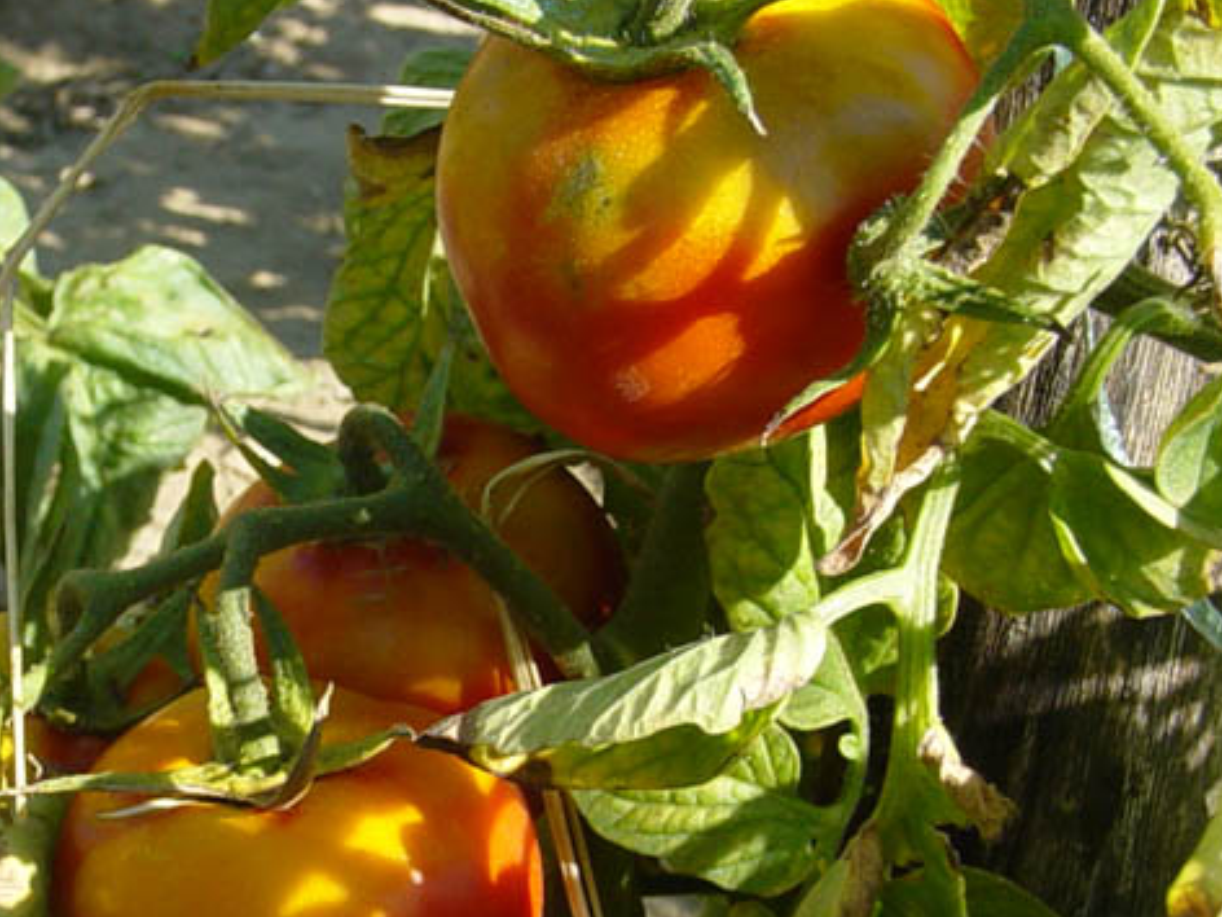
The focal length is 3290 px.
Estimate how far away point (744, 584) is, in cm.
55.5
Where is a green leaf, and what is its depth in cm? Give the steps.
Location: (648, 711)
Edge pixels: (472, 757), (819, 659)
Span in pixels = √((819 - 472)² + (757 - 659)²) = 361 px
True span ≈ 5.4 cm
Distance from the camera = focal length · true span / span in pixels = 3290 · 5.4 / 361 = 49.2 cm
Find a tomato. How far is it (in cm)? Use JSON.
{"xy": [692, 200], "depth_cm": 47.8}
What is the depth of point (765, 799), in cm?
55.5
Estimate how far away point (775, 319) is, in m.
0.487
